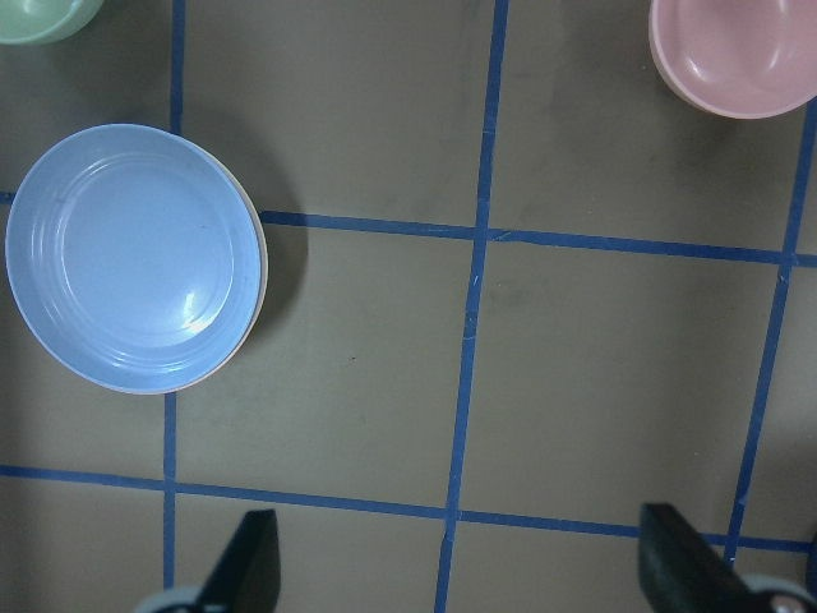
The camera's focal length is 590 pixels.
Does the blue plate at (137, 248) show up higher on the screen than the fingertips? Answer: Yes
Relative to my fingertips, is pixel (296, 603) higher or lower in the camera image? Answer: Lower
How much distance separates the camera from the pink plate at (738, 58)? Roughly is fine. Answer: 427 mm
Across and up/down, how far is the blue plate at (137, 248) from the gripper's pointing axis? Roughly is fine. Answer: Left by 231 mm / up by 69 mm
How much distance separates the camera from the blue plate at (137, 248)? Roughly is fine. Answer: 473 mm
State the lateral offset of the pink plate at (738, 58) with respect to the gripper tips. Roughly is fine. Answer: Right by 224 mm
